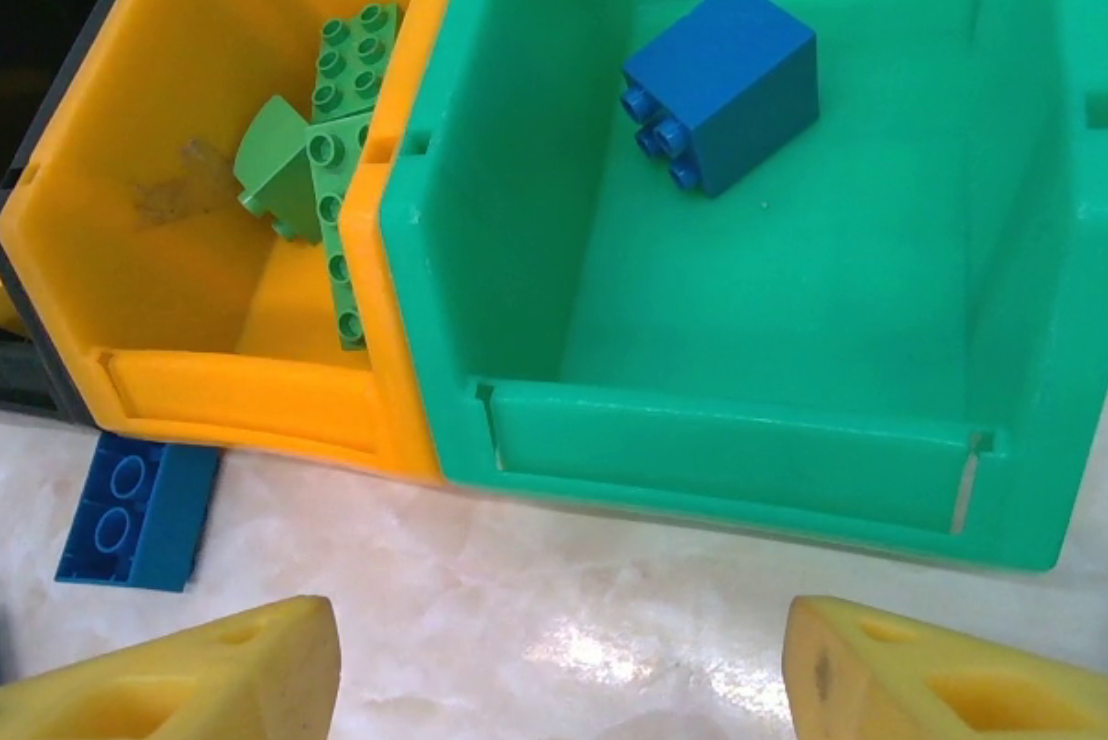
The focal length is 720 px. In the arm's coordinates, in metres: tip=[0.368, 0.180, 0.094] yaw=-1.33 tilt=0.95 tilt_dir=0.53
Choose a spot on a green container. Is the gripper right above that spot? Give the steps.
Green container: pixel (857, 347)
Where the gripper would land: (697, 662)
Offset right in the picture ≈ 0.046 m
Offset up in the picture ≈ 0.068 m
Picture right, in the arm's axes = (cos(yaw), sin(yaw)) = (cos(-1.33), sin(-1.33)) = (0.238, -0.971)
Picture up, in the arm's axes = (-sin(yaw), cos(yaw)) = (0.971, 0.238)
Move = offset right × picture right + offset up × picture up = 0.046 × (0.238, -0.971) + 0.068 × (0.971, 0.238) = (0.077, -0.028) m
New position = tip + move = (0.368, 0.180) + (0.077, -0.028) = (0.445, 0.152) m
Length of the move = √(0.077² + (-0.028)²) = 0.082 m
Lined up (within 0.02 m)? 0.082 ≥ 0.02, so no
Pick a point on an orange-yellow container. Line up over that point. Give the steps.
Orange-yellow container: pixel (188, 320)
Where the gripper would land: (697, 662)
Offset right in the picture ≈ -0.147 m
Offset up in the picture ≈ 0.102 m
Picture right, in the arm's axes = (cos(yaw), sin(yaw)) = (cos(-1.33), sin(-1.33)) = (0.238, -0.971)
Picture up, in the arm's axes = (-sin(yaw), cos(yaw)) = (0.971, 0.238)
Move = offset right × picture right + offset up × picture up = -0.147 × (0.238, -0.971) + 0.102 × (0.971, 0.238) = (0.064, 0.167) m
New position = tip + move = (0.368, 0.180) + (0.064, 0.167) = (0.432, 0.347) m
Length of the move = √(0.064² + 0.167²) = 0.179 m
Lined up to begin with (within 0.02 m)? 0.179 ≥ 0.02, so no
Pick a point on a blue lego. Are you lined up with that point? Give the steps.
Blue lego: pixel (723, 87)
Where the gripper would land: (697, 662)
Offset right in the picture ≈ 0.026 m
Offset up in the picture ≈ 0.128 m
Picture right, in the arm's axes = (cos(yaw), sin(yaw)) = (cos(-1.33), sin(-1.33)) = (0.238, -0.971)
Picture up, in the arm's axes = (-sin(yaw), cos(yaw)) = (0.971, 0.238)
Move = offset right × picture right + offset up × picture up = 0.026 × (0.238, -0.971) + 0.128 × (0.971, 0.238) = (0.130, 0.005) m
New position = tip + move = (0.368, 0.180) + (0.130, 0.005) = (0.498, 0.185) m
Length of the move = √(0.130² + 0.005²) = 0.130 m
Lined up (within 0.02 m)? 0.130 ≥ 0.02, so no
